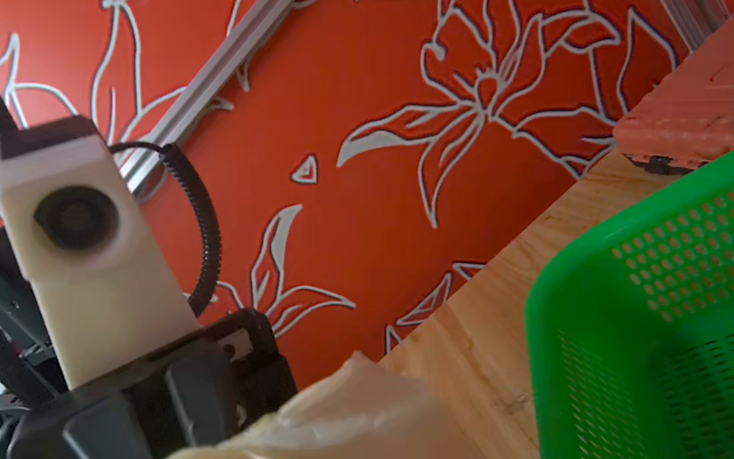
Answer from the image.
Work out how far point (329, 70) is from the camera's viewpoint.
0.608 metres
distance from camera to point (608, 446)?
0.289 metres
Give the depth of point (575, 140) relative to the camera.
0.694 metres
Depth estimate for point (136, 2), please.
0.548 metres
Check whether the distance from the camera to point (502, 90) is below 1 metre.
Yep
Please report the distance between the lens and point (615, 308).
0.376 metres
